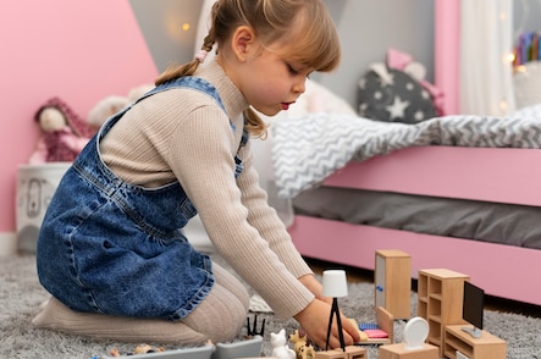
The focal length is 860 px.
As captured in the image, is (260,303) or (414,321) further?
(260,303)

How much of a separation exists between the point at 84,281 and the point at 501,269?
2.65 feet

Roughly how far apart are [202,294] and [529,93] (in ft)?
6.01

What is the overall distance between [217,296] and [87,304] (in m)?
0.20

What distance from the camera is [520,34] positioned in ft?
9.95

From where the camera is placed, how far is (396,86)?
2.78 m

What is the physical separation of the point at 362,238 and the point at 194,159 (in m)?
0.89

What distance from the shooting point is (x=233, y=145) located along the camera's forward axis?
1.35m

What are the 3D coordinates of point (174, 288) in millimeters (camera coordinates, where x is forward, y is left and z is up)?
(1309, 146, -165)

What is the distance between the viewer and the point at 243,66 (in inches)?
51.9

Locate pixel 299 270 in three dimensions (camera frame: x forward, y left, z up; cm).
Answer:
(142, -5, -15)

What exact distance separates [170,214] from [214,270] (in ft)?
0.56

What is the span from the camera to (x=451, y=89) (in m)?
2.84

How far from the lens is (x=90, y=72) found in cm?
257

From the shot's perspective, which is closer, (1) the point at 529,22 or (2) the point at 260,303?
(2) the point at 260,303

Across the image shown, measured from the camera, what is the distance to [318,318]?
1.21 m

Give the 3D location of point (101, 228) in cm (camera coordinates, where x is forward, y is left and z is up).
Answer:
(131, 25, -7)

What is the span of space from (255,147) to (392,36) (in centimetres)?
92

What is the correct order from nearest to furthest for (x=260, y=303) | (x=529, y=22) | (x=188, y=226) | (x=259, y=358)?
(x=259, y=358), (x=260, y=303), (x=188, y=226), (x=529, y=22)

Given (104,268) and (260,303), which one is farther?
(260,303)

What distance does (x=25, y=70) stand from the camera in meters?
2.48

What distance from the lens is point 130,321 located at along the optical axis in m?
1.32

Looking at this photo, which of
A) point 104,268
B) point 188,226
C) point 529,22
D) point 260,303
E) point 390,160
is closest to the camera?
point 104,268
